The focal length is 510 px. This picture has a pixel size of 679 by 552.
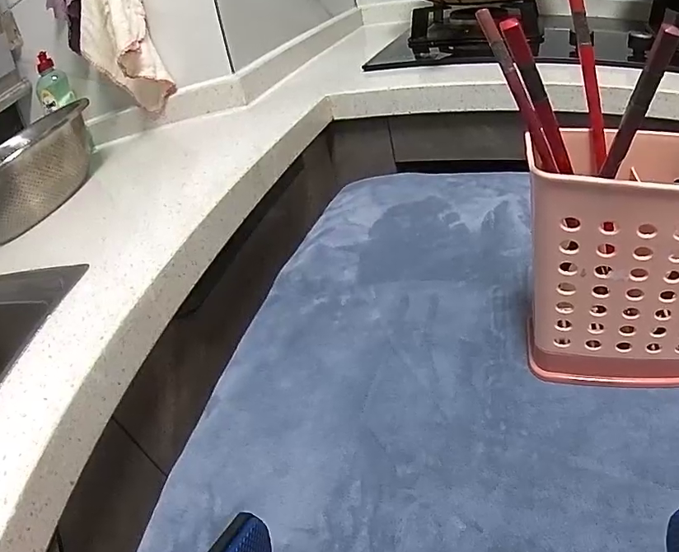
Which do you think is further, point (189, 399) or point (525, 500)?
point (189, 399)

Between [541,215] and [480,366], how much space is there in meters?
0.12

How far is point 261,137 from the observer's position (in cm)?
60.0

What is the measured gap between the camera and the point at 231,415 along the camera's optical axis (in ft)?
1.13

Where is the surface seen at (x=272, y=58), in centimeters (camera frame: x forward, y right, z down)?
(78.7, -12.7, -36.1)

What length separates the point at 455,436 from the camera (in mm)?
284

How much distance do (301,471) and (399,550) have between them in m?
0.08

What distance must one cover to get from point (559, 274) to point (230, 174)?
38.1 centimetres

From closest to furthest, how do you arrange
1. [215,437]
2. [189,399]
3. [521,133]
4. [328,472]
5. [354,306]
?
[328,472], [215,437], [354,306], [189,399], [521,133]

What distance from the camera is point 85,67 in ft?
2.54

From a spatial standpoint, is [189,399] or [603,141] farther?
[189,399]

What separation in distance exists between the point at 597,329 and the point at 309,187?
0.47 m

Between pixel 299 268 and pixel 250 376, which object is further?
pixel 299 268

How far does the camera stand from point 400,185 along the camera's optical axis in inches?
20.87

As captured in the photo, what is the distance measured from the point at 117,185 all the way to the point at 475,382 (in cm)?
53.6

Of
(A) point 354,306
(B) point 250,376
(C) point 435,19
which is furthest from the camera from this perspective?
(C) point 435,19

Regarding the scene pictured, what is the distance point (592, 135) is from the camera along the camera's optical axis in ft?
0.81

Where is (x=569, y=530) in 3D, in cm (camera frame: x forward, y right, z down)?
(21.7, 11.5, 13.0)

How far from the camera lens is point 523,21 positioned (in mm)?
766

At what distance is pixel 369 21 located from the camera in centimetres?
113.9

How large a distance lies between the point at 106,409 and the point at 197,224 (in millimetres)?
183

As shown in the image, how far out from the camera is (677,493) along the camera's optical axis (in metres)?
0.21

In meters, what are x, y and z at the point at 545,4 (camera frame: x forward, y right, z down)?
(0.969, 0.413, -0.639)
